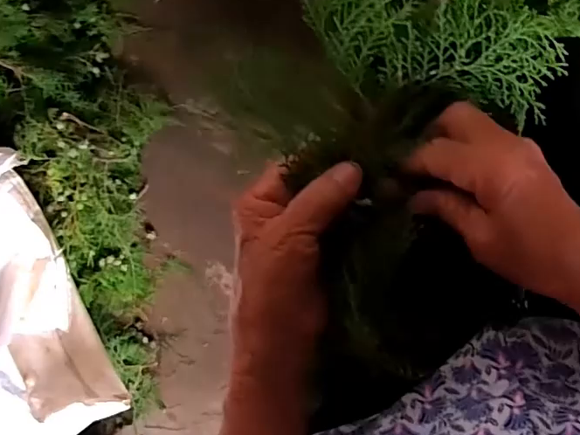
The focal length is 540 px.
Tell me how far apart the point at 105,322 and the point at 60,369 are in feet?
0.472

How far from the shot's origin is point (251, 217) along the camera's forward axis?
30.0 cm

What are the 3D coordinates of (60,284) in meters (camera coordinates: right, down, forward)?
(-0.358, 0.100, 0.777)

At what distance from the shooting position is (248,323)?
28.9 cm

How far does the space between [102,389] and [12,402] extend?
15.3 cm

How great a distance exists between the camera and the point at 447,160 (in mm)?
266

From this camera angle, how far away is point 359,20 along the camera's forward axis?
269mm

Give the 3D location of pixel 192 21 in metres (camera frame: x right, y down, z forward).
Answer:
(-0.167, -0.326, 0.844)

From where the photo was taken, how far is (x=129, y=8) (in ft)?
2.857

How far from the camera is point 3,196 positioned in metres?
0.702

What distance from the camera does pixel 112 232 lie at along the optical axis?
0.837 m

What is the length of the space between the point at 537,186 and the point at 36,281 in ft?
2.388

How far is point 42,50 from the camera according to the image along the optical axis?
2.561 feet

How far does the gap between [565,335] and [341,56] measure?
220 millimetres

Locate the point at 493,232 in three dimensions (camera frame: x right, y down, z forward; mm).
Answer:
(101, 7, 254)

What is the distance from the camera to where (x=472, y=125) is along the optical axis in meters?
0.277
